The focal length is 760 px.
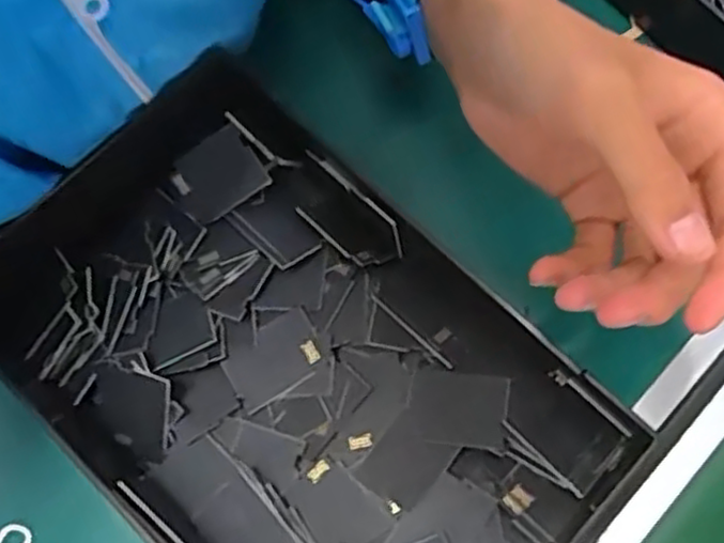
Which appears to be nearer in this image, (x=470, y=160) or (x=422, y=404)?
(x=422, y=404)

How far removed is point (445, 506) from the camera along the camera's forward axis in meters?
0.31

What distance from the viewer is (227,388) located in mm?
341

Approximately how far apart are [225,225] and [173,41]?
0.08 m

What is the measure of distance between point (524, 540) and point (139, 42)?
0.851ft

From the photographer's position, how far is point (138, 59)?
337 millimetres

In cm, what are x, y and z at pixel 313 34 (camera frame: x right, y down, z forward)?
(-2.3, -12.4, 40.8)

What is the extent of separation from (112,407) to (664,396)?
0.810ft

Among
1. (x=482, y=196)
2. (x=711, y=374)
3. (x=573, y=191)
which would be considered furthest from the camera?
(x=482, y=196)

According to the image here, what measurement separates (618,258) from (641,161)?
0.240 ft

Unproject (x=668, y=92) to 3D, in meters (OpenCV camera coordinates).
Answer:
(0.103, -0.060, 0.243)

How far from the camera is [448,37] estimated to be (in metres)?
0.30

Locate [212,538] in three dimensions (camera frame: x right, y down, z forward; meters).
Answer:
(-0.060, 0.111, 0.326)

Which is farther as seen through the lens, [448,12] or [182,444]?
[182,444]

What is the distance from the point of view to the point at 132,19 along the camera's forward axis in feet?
1.06

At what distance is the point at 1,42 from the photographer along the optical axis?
0.28 m

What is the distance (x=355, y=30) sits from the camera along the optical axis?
404 millimetres

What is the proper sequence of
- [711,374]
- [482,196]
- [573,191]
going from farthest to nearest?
[482,196]
[711,374]
[573,191]

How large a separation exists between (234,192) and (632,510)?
0.747 feet

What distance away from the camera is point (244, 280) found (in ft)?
1.13

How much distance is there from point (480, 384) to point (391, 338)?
4.4 centimetres

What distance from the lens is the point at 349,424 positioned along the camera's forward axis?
1.075 ft
